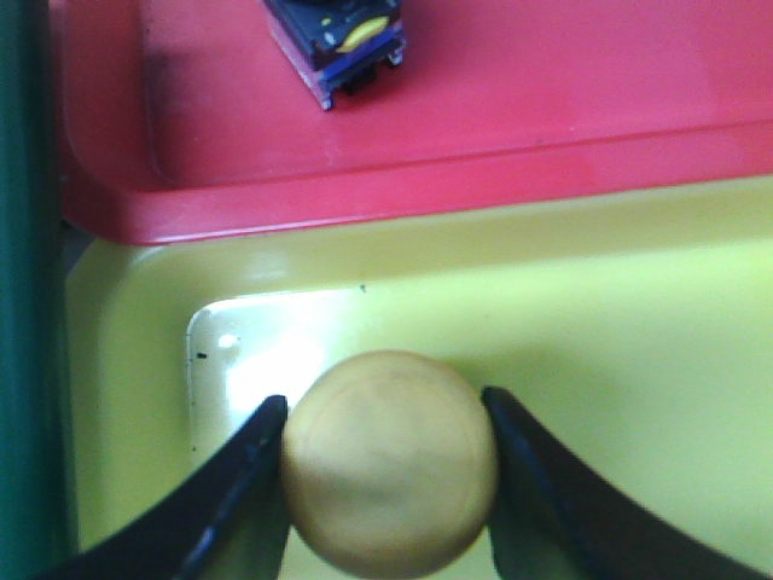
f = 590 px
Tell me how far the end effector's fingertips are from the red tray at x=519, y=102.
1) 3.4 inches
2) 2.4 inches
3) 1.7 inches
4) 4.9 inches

4

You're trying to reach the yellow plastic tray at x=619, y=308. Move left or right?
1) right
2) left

1

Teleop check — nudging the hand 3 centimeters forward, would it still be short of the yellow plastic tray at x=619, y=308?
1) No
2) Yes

2

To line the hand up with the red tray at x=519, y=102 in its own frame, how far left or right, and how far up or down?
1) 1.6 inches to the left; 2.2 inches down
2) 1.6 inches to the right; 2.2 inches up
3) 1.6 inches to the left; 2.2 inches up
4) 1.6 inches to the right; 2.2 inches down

2

